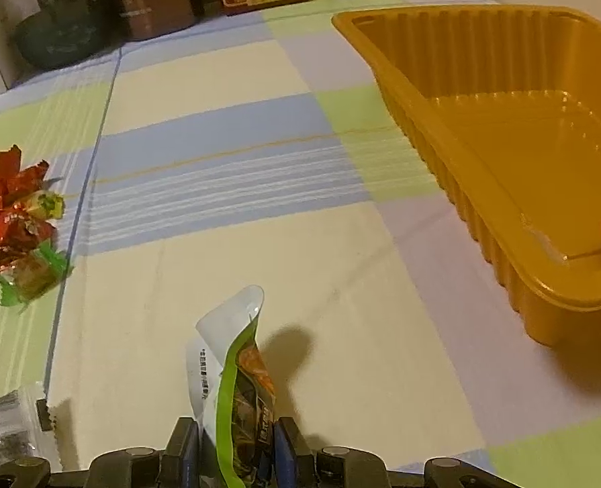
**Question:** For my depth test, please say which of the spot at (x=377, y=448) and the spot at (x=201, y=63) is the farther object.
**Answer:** The spot at (x=201, y=63), it's more distant.

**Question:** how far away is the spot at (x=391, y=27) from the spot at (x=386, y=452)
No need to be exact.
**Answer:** About 11 inches, straight-line.

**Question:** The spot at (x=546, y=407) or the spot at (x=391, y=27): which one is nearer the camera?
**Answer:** The spot at (x=546, y=407) is the nearer one.

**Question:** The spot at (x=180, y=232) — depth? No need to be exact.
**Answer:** Depth: 10 inches.

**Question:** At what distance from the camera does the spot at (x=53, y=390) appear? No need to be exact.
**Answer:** The depth is 8 inches.

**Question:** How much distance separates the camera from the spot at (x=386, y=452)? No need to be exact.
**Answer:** 6 inches or so.

